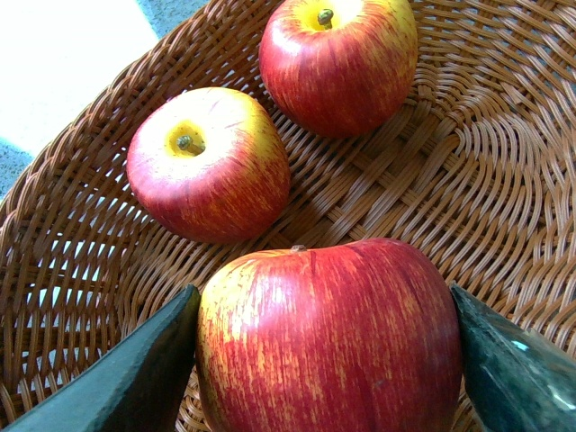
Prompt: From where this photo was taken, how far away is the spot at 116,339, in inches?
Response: Roughly 7.4 in from the viewpoint.

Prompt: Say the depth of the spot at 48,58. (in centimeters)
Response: The spot at 48,58 sits about 27.2 cm away.

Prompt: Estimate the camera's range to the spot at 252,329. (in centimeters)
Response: It's about 7.6 cm away.

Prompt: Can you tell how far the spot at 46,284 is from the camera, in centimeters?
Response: About 16.5 cm from the camera.

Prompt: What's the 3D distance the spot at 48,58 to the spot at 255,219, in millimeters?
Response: About 239 mm.

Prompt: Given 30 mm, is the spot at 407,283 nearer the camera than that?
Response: No

